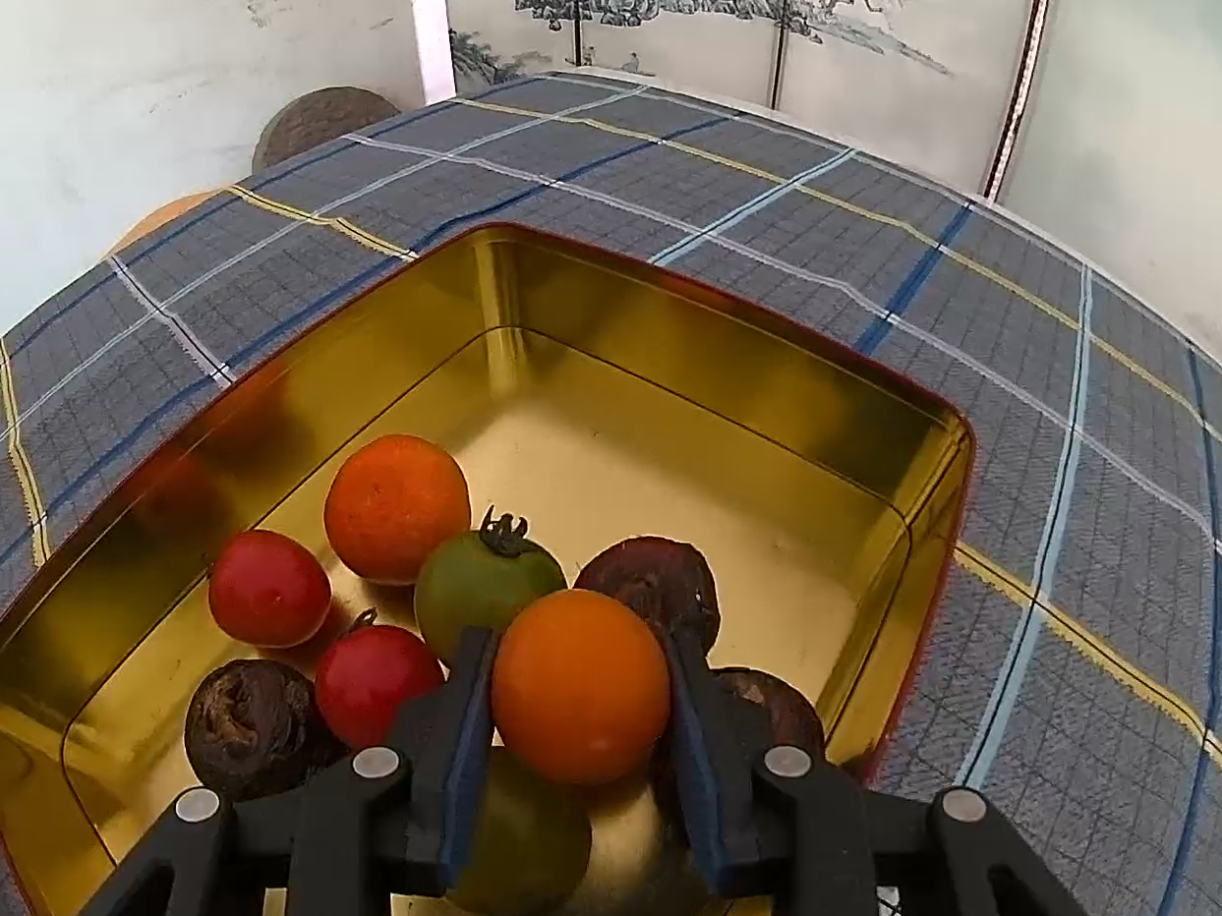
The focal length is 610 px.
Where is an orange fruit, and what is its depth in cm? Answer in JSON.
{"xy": [579, 688], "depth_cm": 10.0}
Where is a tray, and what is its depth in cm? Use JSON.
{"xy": [607, 396], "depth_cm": 21.1}
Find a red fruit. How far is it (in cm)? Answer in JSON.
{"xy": [267, 582], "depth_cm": 13.8}
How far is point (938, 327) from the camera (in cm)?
24.3
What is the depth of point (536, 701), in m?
0.100
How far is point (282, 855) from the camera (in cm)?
6.3
